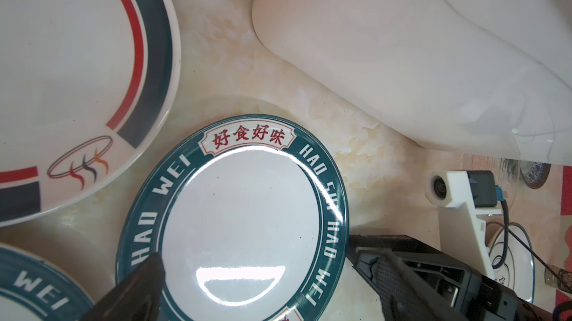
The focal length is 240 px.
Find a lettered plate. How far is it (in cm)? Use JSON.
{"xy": [231, 229], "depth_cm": 18.4}
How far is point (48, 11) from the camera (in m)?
0.13
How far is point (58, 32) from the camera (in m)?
0.14
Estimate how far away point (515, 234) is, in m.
0.37
